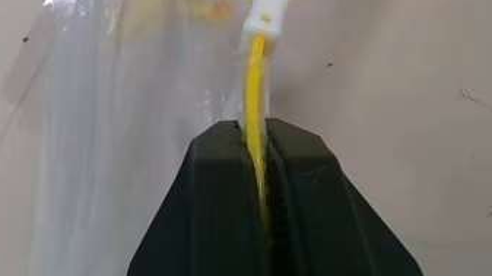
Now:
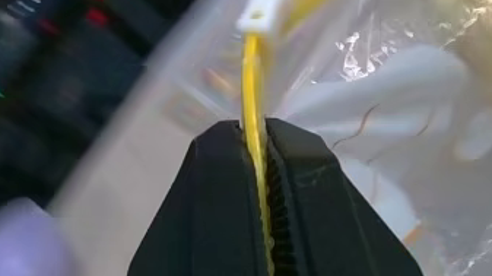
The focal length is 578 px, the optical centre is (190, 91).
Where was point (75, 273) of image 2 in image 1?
out of view
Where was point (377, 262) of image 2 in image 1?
on the gripper
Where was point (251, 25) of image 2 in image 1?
moved
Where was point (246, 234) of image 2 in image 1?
on the gripper
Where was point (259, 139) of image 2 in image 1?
on the gripper
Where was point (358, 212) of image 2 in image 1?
on the gripper
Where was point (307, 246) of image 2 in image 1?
on the gripper
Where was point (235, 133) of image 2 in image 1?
on the gripper
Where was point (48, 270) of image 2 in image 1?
out of view
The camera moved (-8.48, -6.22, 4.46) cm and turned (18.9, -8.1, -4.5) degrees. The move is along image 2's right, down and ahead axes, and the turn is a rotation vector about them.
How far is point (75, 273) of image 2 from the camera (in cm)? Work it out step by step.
Same point in image 1: out of view, so can't triangulate
Depth by eye ≈ 40.1 cm
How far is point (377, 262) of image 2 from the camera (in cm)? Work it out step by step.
Same point in image 1: it moves with the camera, so can't triangulate
Depth by eye ≈ 6.4 cm
